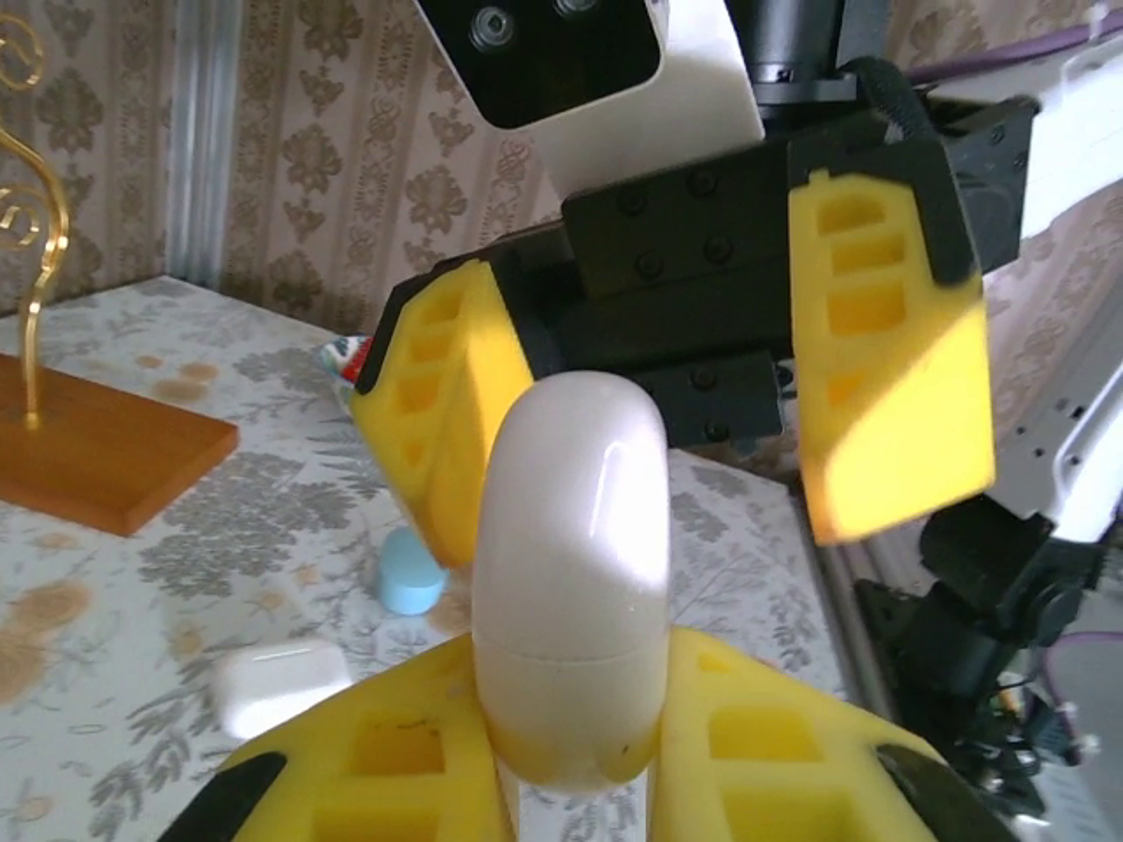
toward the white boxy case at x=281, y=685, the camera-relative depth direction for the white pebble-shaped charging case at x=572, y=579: farther
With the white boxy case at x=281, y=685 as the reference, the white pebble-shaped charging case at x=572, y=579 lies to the right in the picture.
